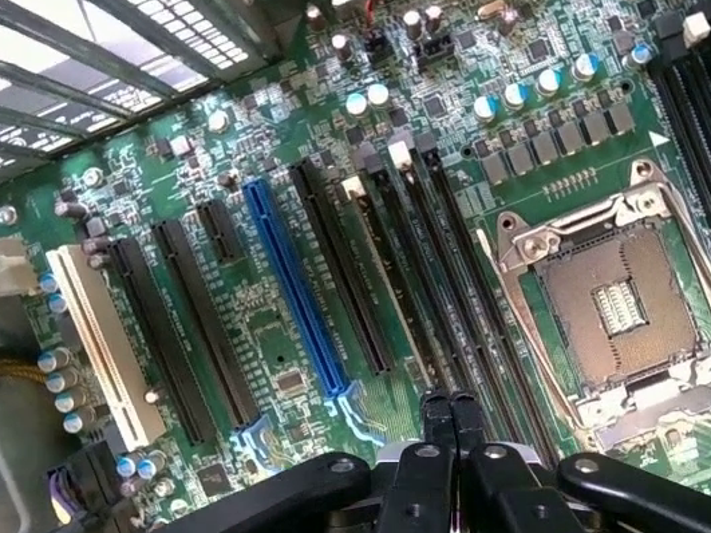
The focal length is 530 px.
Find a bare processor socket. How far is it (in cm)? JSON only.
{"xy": [624, 303], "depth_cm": 20.9}
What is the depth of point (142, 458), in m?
0.220
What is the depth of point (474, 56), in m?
0.208
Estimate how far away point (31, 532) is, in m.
0.198
